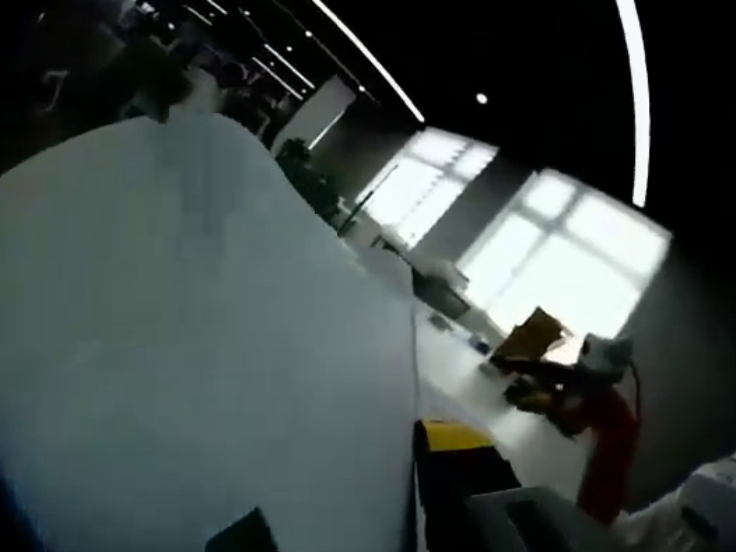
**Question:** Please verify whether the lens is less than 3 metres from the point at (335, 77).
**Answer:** no

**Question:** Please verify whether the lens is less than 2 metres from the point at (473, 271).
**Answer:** no

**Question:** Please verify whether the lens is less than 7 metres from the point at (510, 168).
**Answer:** yes

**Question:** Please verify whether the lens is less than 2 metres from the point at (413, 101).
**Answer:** no

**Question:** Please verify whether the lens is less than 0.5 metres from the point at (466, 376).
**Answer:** no

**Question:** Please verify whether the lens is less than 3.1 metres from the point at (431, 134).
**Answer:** no

